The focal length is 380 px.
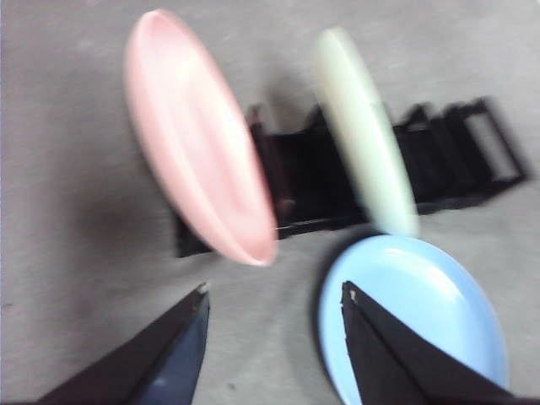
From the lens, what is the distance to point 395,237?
1.324 feet

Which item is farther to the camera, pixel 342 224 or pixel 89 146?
pixel 342 224

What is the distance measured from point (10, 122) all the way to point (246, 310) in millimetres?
272

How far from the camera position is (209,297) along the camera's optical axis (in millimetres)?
340

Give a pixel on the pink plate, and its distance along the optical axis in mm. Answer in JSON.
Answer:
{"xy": [198, 136], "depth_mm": 295}

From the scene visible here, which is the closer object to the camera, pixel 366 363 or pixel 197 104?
pixel 366 363

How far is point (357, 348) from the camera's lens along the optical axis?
0.341 ft

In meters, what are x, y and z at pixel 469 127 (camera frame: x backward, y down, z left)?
(-0.461, -0.090, -0.231)

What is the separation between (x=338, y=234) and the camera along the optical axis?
0.415 metres

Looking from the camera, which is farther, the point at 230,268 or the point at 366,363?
the point at 230,268

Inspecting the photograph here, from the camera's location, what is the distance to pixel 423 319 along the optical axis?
0.403 m

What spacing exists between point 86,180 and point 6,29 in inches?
7.44

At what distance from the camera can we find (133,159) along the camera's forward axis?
370mm

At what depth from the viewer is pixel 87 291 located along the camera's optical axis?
1.014 ft

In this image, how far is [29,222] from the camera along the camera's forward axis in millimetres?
316

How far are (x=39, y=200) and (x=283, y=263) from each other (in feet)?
0.733

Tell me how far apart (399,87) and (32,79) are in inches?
17.89

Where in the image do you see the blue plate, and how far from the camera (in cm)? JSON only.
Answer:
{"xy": [413, 313], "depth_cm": 40.2}

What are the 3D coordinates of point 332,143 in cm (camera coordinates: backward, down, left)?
(-38.0, -5.9, -5.6)
